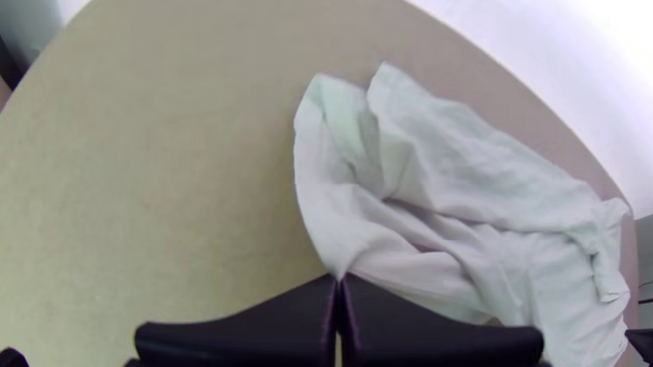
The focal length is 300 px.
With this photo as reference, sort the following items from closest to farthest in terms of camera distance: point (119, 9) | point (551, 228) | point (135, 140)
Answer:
point (135, 140) < point (119, 9) < point (551, 228)

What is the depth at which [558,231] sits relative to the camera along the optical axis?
0.292m

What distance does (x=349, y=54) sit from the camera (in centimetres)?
27.6

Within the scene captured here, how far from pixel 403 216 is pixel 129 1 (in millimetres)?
334

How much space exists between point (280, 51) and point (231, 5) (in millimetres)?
79

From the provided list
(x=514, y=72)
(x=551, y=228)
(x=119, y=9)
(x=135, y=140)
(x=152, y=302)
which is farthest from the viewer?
(x=514, y=72)

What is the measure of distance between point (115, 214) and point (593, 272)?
0.565m

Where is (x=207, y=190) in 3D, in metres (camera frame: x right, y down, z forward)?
(-0.078, 0.004, 0.189)

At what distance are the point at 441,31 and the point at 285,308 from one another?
1.371 ft

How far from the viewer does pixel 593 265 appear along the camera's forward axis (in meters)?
0.314

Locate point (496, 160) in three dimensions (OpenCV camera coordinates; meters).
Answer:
(0.176, -0.026, 0.279)

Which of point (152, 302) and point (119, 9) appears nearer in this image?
point (152, 302)

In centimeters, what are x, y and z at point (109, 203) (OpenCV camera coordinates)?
(-14.3, 1.1, 16.2)

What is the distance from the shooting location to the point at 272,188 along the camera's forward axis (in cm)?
20.5

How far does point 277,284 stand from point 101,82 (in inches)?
8.30

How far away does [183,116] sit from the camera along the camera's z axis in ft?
0.654

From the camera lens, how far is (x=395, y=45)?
0.308m

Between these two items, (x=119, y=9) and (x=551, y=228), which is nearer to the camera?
(x=119, y=9)

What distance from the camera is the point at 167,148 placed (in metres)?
0.188

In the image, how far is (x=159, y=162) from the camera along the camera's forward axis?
0.183 meters

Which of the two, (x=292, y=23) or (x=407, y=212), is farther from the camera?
(x=292, y=23)

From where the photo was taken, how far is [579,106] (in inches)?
16.34

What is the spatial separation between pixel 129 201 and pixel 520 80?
0.546m
